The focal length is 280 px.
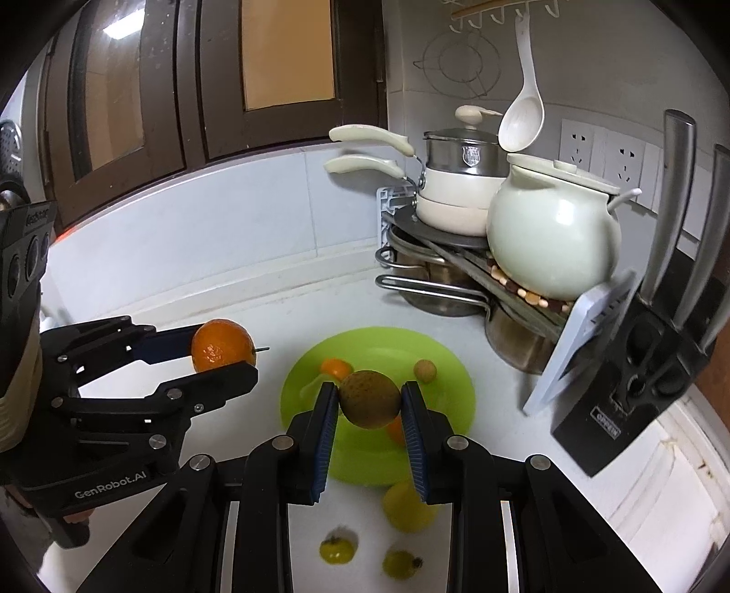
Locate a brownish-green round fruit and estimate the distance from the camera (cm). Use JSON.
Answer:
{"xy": [370, 398], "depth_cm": 11.2}

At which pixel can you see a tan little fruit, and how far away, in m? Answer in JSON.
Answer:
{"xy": [425, 370], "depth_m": 0.320}

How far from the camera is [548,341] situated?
29.3cm

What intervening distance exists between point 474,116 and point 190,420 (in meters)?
0.45

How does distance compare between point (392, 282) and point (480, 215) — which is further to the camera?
point (392, 282)

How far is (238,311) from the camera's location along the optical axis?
47.6cm

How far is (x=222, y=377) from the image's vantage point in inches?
4.66

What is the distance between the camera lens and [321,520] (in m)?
0.21

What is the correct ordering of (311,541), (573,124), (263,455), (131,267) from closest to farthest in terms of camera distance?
(263,455) → (311,541) → (573,124) → (131,267)

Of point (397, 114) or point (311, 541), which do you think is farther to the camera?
point (397, 114)

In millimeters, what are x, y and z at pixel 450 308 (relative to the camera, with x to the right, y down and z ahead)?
(127, -8, 430)

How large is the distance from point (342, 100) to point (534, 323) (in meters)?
0.51

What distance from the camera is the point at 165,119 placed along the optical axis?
31.2 cm

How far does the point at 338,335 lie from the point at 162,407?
0.31 meters

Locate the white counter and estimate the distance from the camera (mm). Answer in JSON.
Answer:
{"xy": [205, 301], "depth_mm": 470}

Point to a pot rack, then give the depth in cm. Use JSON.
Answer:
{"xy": [438, 242], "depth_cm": 35.9}

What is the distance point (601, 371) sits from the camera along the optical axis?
19.8cm

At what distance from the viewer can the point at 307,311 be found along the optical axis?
0.47 meters

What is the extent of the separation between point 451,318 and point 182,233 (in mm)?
484

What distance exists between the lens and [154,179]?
36.8 cm

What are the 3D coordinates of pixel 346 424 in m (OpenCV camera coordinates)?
(-0.025, 0.123, 0.293)
